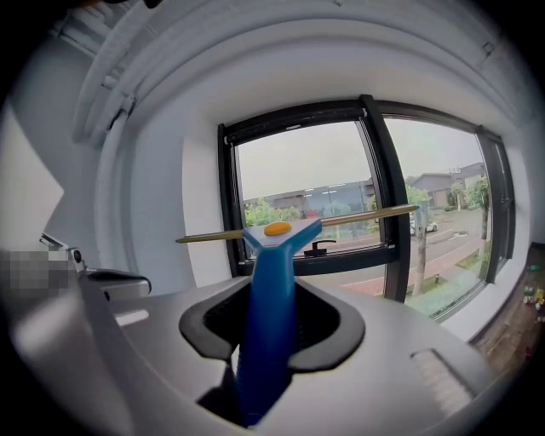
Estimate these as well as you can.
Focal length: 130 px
At what distance from the camera does the point at (324,116) appear? Answer in cm. Return JSON.
Answer: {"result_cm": 55.4}
At what distance from the camera does the point at (209,256) appear? Answer in cm. Return JSON.
Answer: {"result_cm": 52.9}
At what distance from the camera does the point at (266,109) appear? Answer in cm. Return JSON.
Answer: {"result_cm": 61.9}
At what distance from the camera does the point at (324,191) appear? Answer in cm. Return JSON.
Answer: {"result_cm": 67.1}
At what distance from the camera does the point at (178,232) appear? Answer in cm. Return JSON.
Answer: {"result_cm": 41.7}
